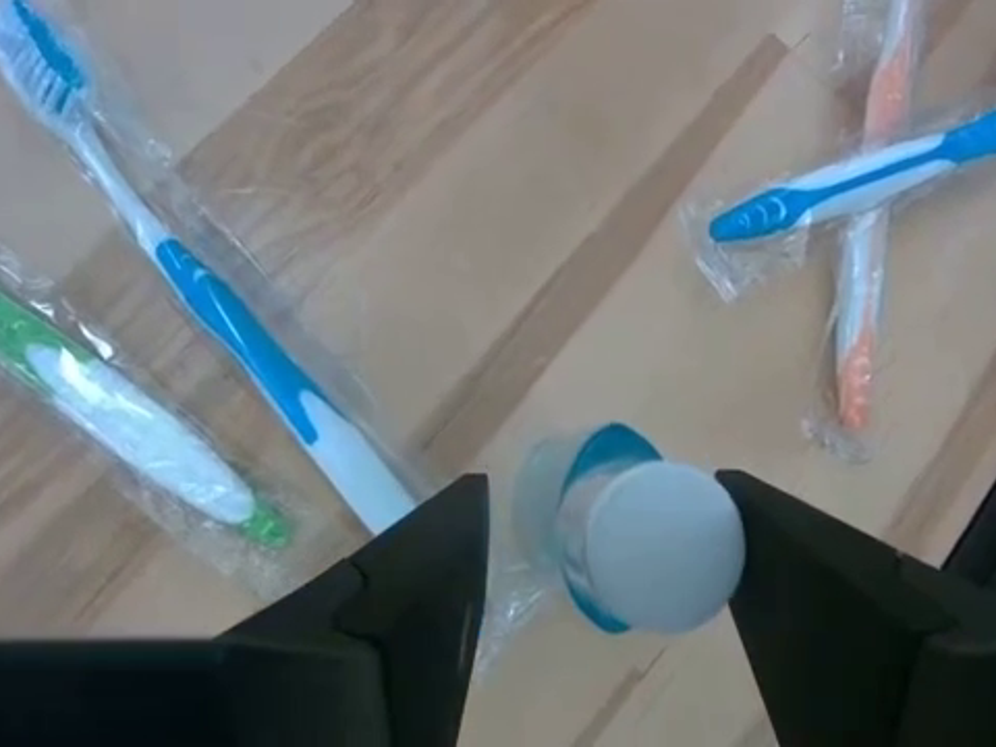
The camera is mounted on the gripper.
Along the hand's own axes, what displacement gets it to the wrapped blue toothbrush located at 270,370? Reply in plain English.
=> 3.0 inches to the left, 0.1 inches up and 2.1 inches forward to reach the wrapped blue toothbrush located at 270,370.
